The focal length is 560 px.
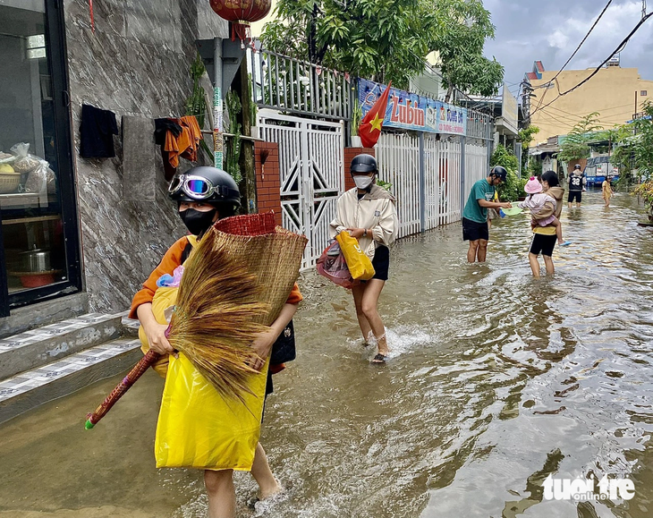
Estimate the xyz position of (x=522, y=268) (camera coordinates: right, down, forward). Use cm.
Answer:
(308, 15, 879)

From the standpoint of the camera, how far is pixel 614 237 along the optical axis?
1219cm

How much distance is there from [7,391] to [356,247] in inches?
108

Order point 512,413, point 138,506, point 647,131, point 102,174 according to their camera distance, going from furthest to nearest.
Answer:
point 647,131
point 102,174
point 512,413
point 138,506

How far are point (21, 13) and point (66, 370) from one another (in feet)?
10.3

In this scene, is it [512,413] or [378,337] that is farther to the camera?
[378,337]

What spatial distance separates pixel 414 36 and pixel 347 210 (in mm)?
8618

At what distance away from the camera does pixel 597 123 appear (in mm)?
53688

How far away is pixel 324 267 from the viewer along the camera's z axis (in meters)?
4.86

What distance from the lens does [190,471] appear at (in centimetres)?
315

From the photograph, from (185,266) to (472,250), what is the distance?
24.7 feet

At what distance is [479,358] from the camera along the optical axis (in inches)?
192

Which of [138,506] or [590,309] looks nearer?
[138,506]

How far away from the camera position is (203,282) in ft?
7.04

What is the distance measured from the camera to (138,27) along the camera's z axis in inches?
230

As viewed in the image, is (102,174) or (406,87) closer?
(102,174)

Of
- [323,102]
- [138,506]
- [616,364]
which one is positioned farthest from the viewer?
[323,102]

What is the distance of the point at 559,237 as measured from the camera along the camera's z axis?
7.89 metres

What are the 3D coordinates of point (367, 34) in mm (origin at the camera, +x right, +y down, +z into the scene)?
(749, -4133, 10305)

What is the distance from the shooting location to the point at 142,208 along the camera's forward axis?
5.95m

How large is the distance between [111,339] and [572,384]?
393 centimetres

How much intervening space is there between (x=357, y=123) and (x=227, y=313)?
8.61m

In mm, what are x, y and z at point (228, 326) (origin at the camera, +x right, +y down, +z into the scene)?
(-377, 262, 2154)
